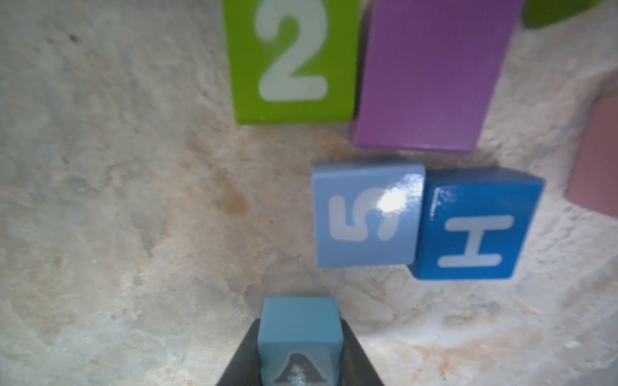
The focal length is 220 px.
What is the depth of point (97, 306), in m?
0.100
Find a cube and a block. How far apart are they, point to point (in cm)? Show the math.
Cube: at (293, 41), depth: about 4.6 cm
Block: at (479, 204), depth: about 5.6 cm
Gap across the image: about 5.9 cm
Depth gap = 5.6 - 4.6 = 1.0 cm
Straight-line distance = sqrt(gap across the image^2 + depth gap^2) = sqrt(5.9^2 + 1.0^2) = 6.0 cm
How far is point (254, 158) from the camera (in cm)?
7.1
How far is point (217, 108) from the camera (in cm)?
6.6
